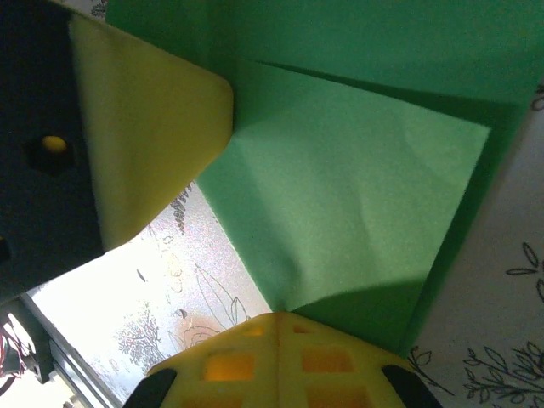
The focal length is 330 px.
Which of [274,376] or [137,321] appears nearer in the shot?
[274,376]

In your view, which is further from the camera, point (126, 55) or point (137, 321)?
point (137, 321)

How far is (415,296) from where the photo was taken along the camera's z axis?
0.07 metres

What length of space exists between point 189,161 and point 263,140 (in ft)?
0.06

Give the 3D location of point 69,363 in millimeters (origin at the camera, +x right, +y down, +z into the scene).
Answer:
(-154, 120, 247)

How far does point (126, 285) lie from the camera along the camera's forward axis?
14.5 cm

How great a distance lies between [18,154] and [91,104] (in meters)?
0.01

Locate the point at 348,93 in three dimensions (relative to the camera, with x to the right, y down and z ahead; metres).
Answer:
(0.014, -0.020, 0.061)

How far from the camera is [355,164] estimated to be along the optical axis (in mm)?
65

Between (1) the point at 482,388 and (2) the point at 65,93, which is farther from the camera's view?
(1) the point at 482,388

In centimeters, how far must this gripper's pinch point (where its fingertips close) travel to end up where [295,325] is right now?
1.4

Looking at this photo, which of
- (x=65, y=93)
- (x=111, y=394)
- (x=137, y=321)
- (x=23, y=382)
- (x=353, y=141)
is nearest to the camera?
(x=65, y=93)

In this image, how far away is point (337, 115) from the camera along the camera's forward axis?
64 mm

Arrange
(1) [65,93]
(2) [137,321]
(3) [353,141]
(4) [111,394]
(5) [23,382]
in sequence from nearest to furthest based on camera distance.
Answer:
(1) [65,93] < (3) [353,141] < (2) [137,321] < (4) [111,394] < (5) [23,382]

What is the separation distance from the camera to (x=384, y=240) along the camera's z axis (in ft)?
0.22

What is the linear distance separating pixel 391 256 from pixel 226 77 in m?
0.05

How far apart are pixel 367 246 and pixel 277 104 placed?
1.39 inches

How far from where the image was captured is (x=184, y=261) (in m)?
0.11

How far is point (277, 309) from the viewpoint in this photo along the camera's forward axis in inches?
3.58

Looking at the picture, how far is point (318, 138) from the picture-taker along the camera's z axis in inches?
2.66

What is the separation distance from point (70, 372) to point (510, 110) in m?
0.32

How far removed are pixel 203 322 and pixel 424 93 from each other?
0.10 meters

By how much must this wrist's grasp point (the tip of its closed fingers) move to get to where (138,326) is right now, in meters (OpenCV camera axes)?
(-0.063, 0.021, 0.058)

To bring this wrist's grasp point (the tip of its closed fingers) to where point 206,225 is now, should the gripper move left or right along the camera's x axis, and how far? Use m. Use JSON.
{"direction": "left", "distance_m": 0.022}

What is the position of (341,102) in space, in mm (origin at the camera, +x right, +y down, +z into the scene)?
(13, -19, 63)

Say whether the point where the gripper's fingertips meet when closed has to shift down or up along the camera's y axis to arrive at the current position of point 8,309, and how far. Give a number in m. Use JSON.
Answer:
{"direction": "down", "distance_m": 0.050}

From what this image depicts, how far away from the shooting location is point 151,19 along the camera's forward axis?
0.08 meters
